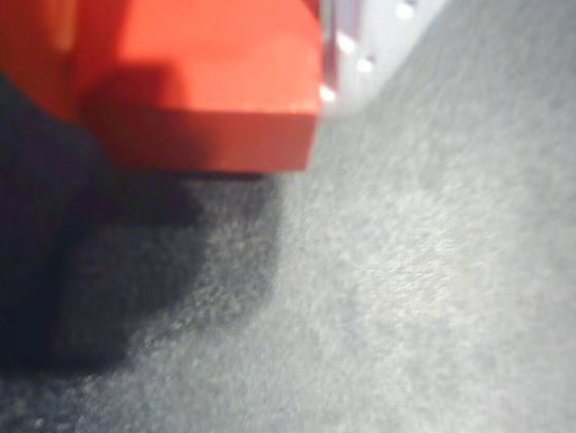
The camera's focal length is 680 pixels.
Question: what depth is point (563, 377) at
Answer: about 13.5 centimeters

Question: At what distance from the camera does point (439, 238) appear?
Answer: about 14.1 centimeters

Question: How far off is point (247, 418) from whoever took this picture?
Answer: about 13.6 centimeters

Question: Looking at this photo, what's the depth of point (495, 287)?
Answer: about 13.9 centimeters

